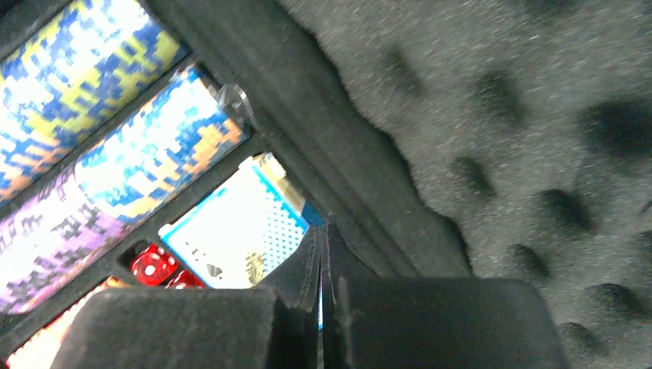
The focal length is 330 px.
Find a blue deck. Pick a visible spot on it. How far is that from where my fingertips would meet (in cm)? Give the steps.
Where the fingertips would meet: pixel (308, 227), depth ≈ 14.9 cm
Blue deck: pixel (238, 231), depth ≈ 16.4 cm
Forward = object depth - fingertip depth = 16.4 - 14.9 = 1.5 cm
Right of the fingertips ≈ -3.5 cm
Down from the fingertips ≈ 0.4 cm
Straight-line distance = √(forward² + right² + down²) = √(1.5² + (-3.5)² + 0.4²) = 3.8 cm
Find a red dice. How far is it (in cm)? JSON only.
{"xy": [154, 264], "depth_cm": 17.0}
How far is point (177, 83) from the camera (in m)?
0.139
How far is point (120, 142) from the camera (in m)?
0.138
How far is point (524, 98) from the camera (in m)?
0.101
